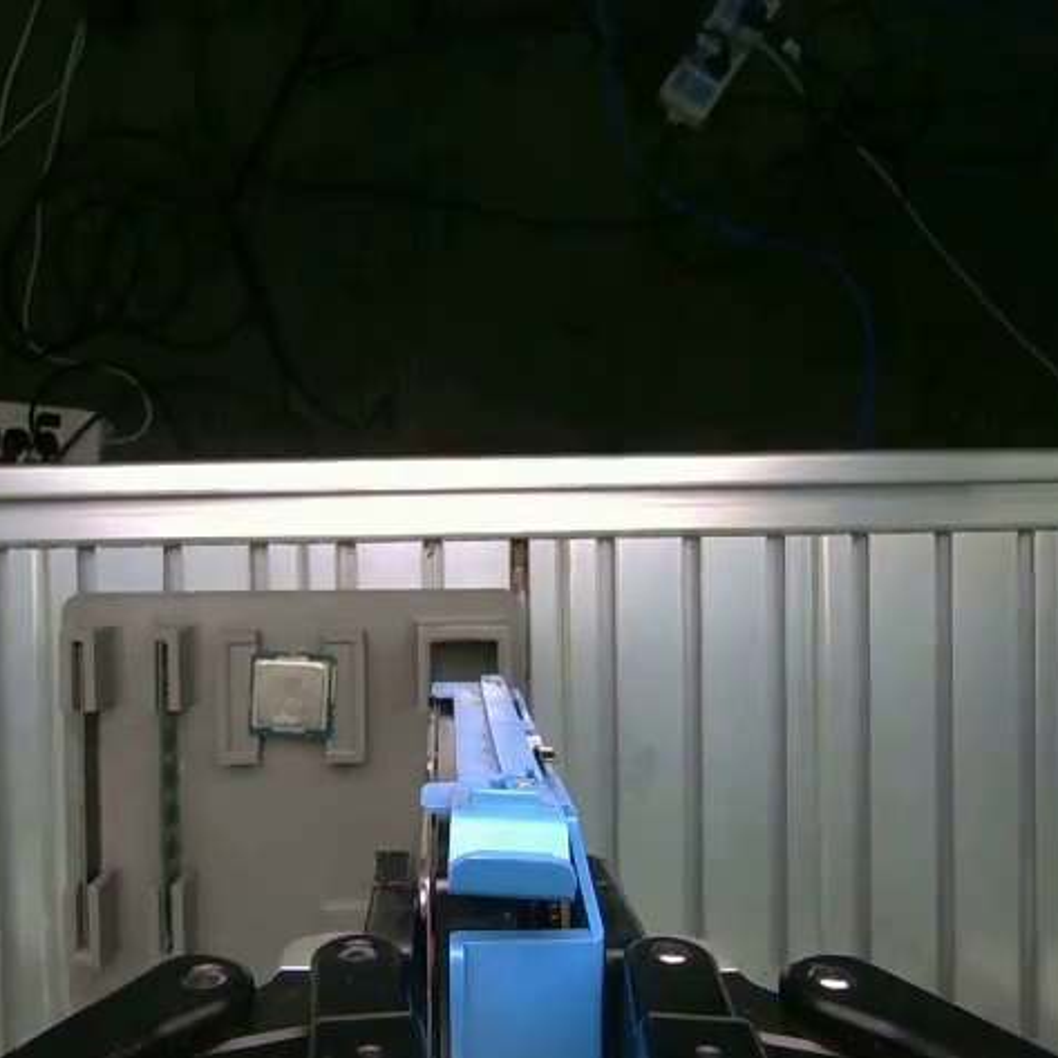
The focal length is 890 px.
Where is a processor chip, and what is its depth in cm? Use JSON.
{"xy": [294, 687], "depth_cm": 38.7}
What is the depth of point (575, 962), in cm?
11.4
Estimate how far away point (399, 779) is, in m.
0.40
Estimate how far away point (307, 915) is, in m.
0.40
